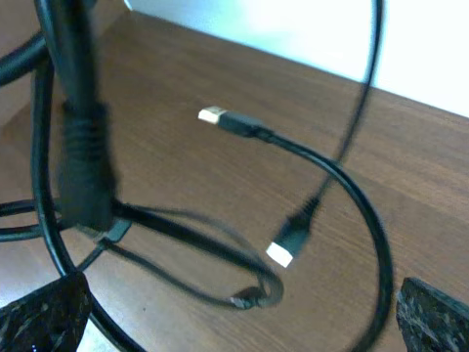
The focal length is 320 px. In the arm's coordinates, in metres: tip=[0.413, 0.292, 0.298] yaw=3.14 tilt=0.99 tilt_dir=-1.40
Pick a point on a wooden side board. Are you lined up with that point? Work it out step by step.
Wooden side board: pixel (458, 179)
Spot straight below the gripper: (315, 344)
Error right in the image ≈ 0.197 m
Error up in the image ≈ 0.182 m
Image right, in the arm's axes = (cos(yaw), sin(yaw)) = (cos(3.14), sin(3.14)) = (-1.000, 0.002)
Image up, in the arm's axes = (-sin(yaw), cos(yaw)) = (-0.002, -1.000)
Move = error right × image right + error up × image up = 0.197 × (-1.000, 0.002) + 0.182 × (-0.002, -1.000) = (-0.197, -0.182) m
New position = tip + move = (0.413, 0.292) + (-0.197, -0.182) = (0.216, 0.110) m
Distance to move = √((-0.197)² + (-0.182)²) = 0.268 m
Lined up (within 0.02 m)? 0.268 ≥ 0.02, so no
